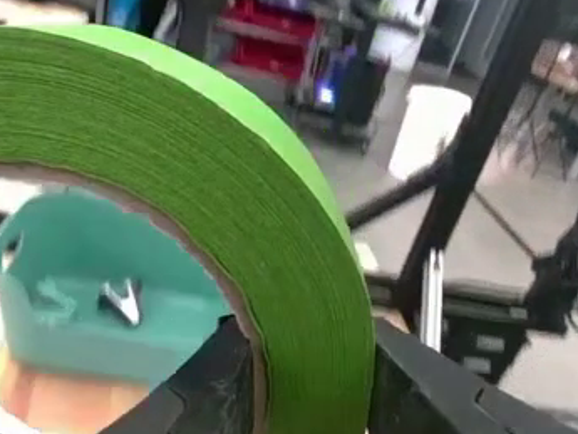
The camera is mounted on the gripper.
> If I'm looking through this camera, how far away is the spot at pixel (491, 341)? (in centimetres) Number only.
83.2
> What's the as-the-crow-flies distance from the spot at pixel (535, 327) to the spot at pixel (329, 361)? (in centimetres) Number only.
86.1
> As seen in the photo, which lies farther from the camera: the spot at pixel (92, 213) or the spot at pixel (272, 237)?
spot at pixel (92, 213)
> Length of the straight line joining the spot at pixel (201, 72) and the spot at pixel (491, 341)? (in centimetres) Number only.
83.4
> I'd like the distance from the camera to the spot at pixel (257, 211). (in centimetres) Number only.
8.7
> When you look at this picture and think about how far things are from the camera, which would you say is nearer, the spot at pixel (535, 327) or the spot at pixel (201, 72)?
spot at pixel (201, 72)
> Give the depth of the spot at pixel (329, 361) relative to the camera. (in centimetres) Number only.
9.5
